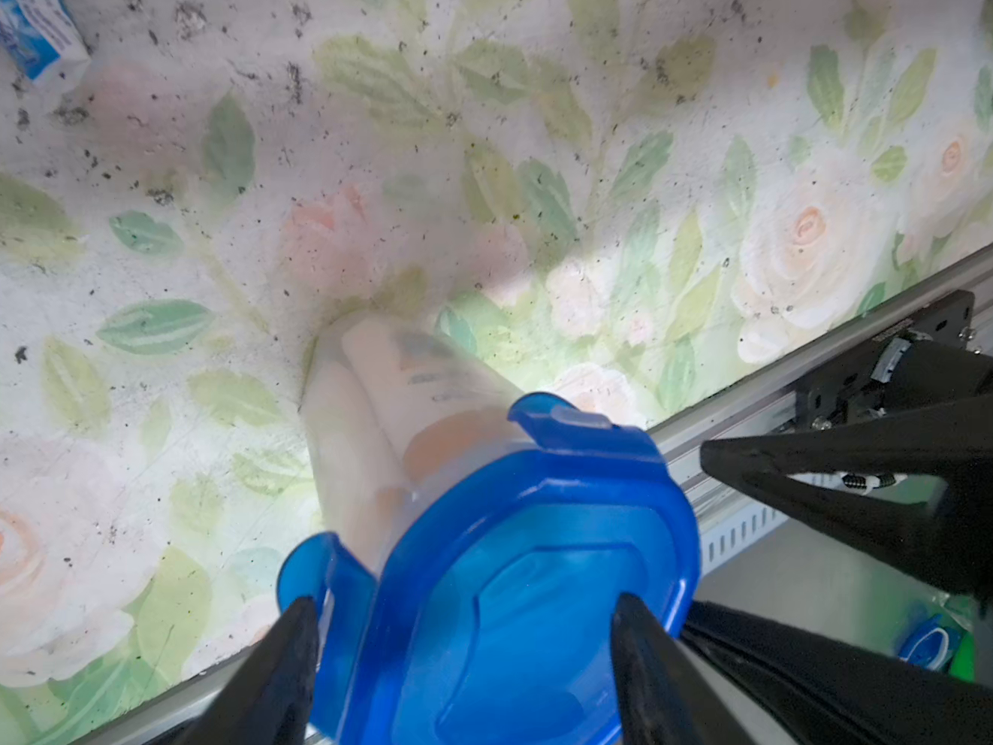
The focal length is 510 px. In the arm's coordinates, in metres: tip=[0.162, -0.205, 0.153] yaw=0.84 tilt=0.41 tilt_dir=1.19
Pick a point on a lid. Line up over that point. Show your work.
Lid: at (515, 606)
Going straight down, the gripper lands at: (461, 604)
Offset right in the image ≈ 0.012 m
Offset up in the image ≈ -0.006 m
Image right, in the arm's axes = (cos(yaw), sin(yaw)) = (cos(0.84), sin(0.84)) = (0.667, 0.745)
Image up, in the arm's axes = (-sin(yaw), cos(yaw)) = (-0.745, 0.667)
Move = offset right × image right + offset up × image up = 0.012 × (0.667, 0.745) + (-0.006) × (-0.745, 0.667) = (0.012, 0.005) m
Target = tip + move = (0.162, -0.205) + (0.012, 0.005) = (0.174, -0.200) m
Length of the move = √(0.012² + 0.005²) = 0.013 m
Lined up before the move (within 0.02 m)? 0.013 < 0.02, so yes
